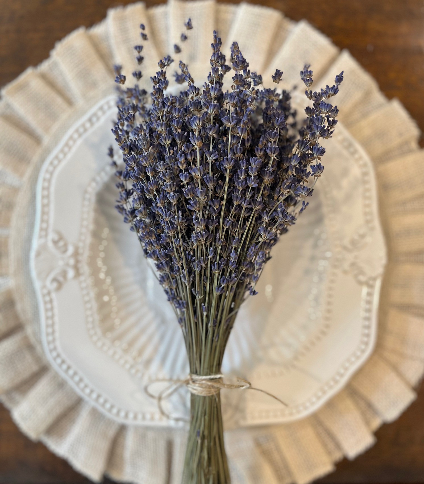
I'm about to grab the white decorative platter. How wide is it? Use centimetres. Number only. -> 27.6
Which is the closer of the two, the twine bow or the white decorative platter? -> twine bow
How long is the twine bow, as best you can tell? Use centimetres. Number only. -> 9.7
